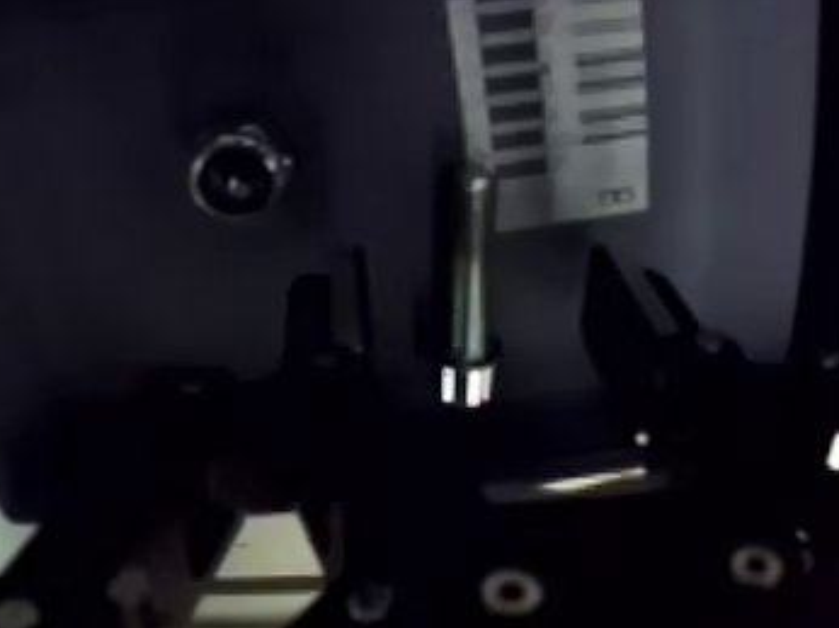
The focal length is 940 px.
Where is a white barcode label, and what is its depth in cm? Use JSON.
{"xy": [549, 44], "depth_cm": 16.4}
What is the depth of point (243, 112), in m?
0.174
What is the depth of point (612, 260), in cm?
16.6
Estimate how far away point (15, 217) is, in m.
0.187
